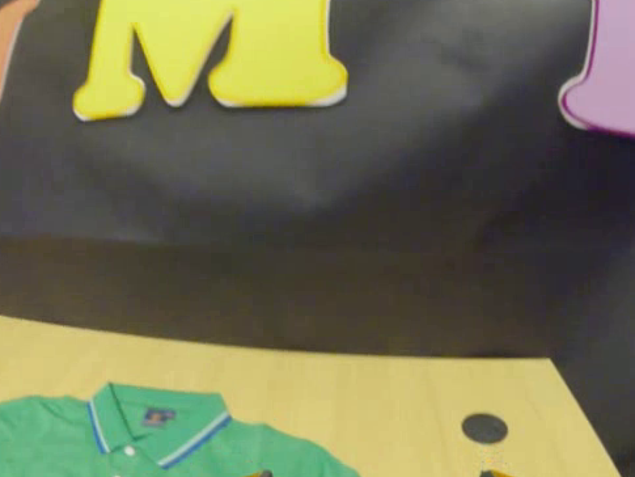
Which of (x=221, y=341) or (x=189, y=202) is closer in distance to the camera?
(x=189, y=202)

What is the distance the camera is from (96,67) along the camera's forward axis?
433mm

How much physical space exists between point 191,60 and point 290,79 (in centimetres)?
11.9

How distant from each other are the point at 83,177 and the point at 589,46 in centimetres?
59.8

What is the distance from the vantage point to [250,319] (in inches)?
20.66

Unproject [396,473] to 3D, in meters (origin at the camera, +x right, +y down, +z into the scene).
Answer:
(0.067, 0.248, 0.329)

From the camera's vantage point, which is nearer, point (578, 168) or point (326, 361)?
point (578, 168)

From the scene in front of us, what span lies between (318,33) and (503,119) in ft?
0.69

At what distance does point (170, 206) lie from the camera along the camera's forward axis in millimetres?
465

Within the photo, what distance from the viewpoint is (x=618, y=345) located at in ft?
1.42

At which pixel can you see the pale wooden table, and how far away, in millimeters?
[379,391], 459 millimeters

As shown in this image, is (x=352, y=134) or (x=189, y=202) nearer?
(x=352, y=134)

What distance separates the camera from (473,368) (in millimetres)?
494

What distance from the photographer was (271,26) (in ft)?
1.27

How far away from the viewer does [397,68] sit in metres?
0.38

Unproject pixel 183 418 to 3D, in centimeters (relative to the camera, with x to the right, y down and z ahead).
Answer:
(-15.2, 21.2, 39.8)

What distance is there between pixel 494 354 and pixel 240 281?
35.6cm

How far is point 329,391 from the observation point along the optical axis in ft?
1.51
